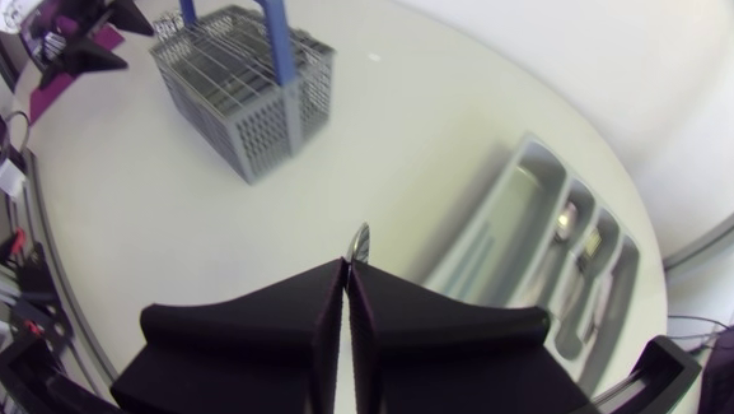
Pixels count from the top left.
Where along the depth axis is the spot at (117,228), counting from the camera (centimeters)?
27.3 centimeters
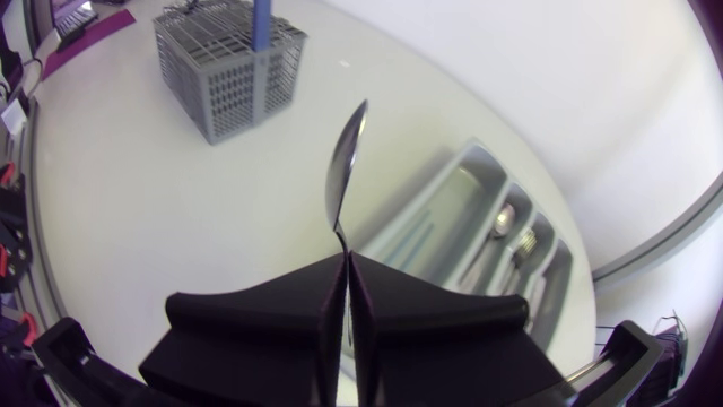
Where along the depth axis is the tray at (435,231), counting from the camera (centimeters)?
32.0 centimeters
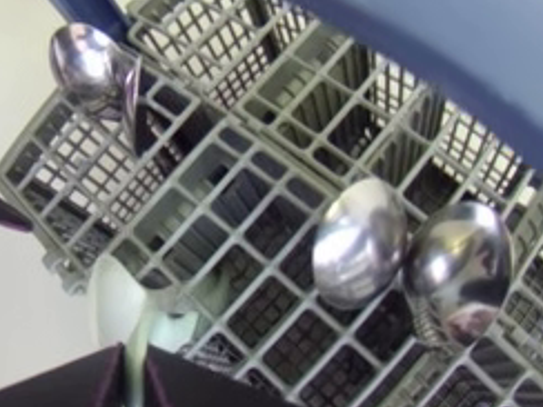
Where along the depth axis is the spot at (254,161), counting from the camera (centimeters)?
15.6 centimeters
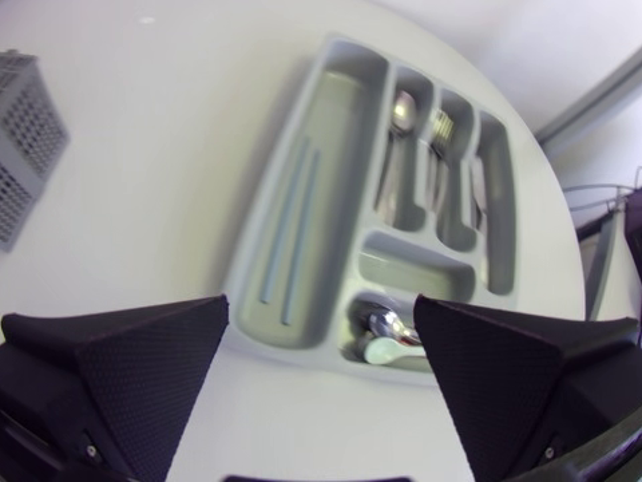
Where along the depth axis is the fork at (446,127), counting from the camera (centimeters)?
36.1 centimeters
